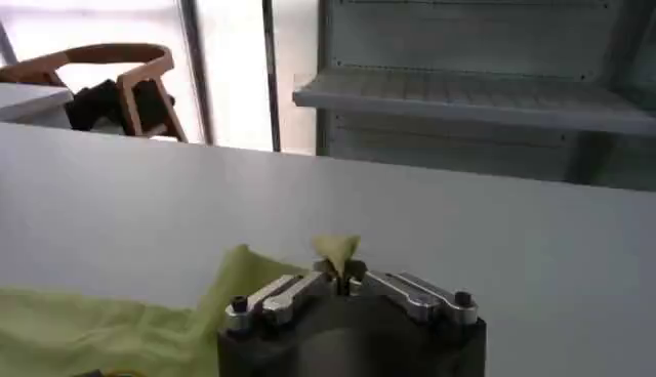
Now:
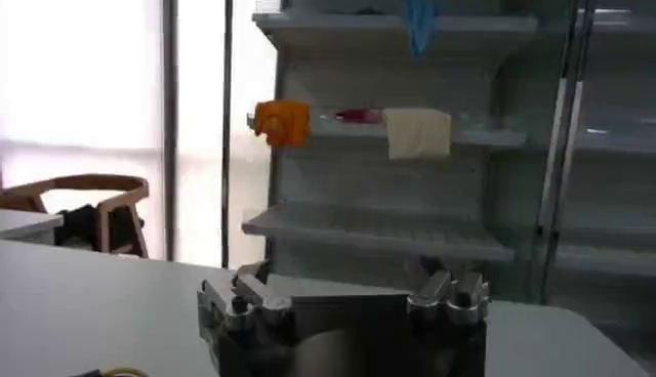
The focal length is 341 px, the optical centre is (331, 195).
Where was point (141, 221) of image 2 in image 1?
[171, 98]
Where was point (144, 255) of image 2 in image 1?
[181, 137]
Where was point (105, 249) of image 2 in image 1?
[136, 132]
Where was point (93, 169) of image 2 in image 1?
[107, 38]
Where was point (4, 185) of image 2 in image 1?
[16, 60]
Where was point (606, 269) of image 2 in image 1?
out of view
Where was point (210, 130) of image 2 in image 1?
out of view
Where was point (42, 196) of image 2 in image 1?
[58, 71]
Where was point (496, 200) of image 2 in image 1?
[635, 49]
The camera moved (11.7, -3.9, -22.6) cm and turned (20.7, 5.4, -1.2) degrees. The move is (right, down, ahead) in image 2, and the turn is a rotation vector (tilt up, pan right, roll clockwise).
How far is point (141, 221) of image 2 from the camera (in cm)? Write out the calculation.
Match in image 1: (171, 98)
Lens distortion: small
Without the rotation = (171, 98) rotated by (-20.7, -5.4, 1.2) degrees = (138, 219)
Shift in x = 138 - 141 = -3 px, too small to triangulate
Depth by eye ≈ 189.0 cm
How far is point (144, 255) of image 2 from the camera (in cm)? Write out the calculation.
Match in image 1: (181, 137)
Lens distortion: small
Without the rotation = (181, 137) rotated by (-20.7, -5.4, 1.2) degrees = (140, 258)
Shift in x = 140 - 144 = -4 px, too small to triangulate
Depth by eye ≈ 172.9 cm
